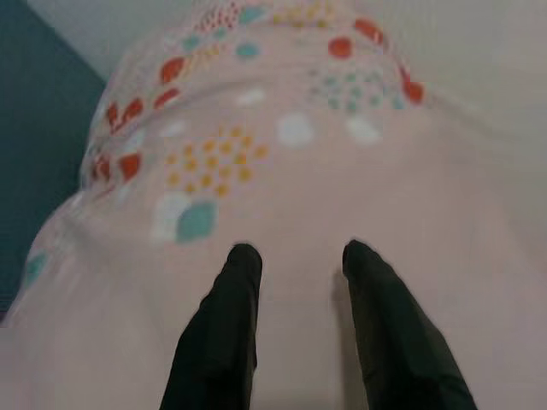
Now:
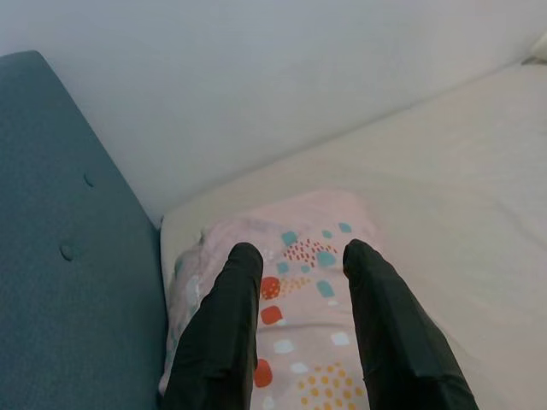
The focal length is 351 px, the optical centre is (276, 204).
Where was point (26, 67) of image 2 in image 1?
out of view
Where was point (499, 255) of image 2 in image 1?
out of view
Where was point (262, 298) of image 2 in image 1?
[161, 86]
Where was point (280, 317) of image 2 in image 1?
[177, 97]
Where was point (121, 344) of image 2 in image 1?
[15, 188]
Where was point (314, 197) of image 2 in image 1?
out of view
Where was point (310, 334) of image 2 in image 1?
[209, 102]
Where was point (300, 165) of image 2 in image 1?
out of view
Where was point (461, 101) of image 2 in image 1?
out of view
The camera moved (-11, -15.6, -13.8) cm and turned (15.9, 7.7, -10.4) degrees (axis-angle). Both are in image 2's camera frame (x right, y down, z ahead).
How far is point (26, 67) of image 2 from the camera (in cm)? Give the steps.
Match in image 1: out of view, so can't triangulate
Estimated depth ≈ 56.7 cm
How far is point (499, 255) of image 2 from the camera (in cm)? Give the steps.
Match in image 1: out of view, so can't triangulate
Estimated depth ≈ 57.0 cm
